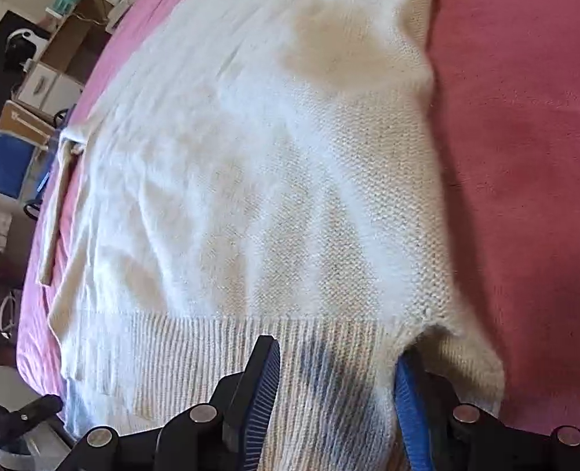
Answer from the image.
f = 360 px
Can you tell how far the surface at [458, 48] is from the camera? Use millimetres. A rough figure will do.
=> 151
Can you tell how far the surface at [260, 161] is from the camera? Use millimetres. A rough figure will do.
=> 199
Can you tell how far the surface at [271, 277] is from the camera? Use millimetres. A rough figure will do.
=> 165
